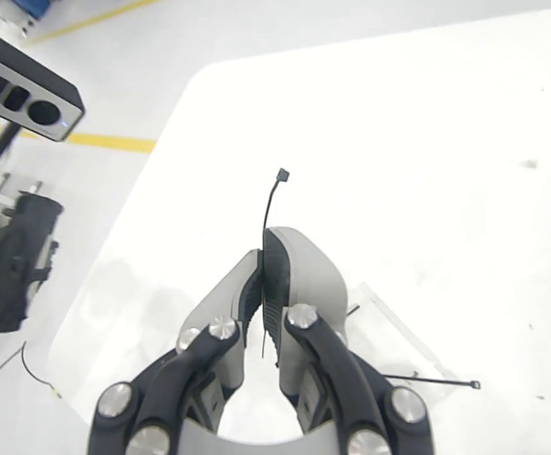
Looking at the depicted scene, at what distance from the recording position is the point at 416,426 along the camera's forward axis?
0.205ft

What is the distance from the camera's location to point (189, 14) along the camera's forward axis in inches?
88.77

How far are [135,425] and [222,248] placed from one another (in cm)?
31.7

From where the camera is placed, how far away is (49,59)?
3244 millimetres

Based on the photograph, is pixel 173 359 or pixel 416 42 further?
pixel 416 42

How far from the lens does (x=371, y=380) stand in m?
0.074

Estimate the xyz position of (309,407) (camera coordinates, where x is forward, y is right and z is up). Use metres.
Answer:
(0.078, 0.009, -0.051)

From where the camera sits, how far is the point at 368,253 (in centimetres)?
29.2

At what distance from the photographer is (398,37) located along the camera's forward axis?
40.1cm

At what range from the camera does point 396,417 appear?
0.211ft

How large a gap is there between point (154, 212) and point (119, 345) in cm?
20.6

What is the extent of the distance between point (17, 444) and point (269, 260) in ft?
6.558

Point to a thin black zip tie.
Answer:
(272, 197)

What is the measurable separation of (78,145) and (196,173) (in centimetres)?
232.0

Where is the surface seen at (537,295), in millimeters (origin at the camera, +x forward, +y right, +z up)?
(227, 198, -53)

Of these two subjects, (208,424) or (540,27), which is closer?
(208,424)

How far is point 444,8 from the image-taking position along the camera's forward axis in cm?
129.3

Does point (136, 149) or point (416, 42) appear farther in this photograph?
point (136, 149)
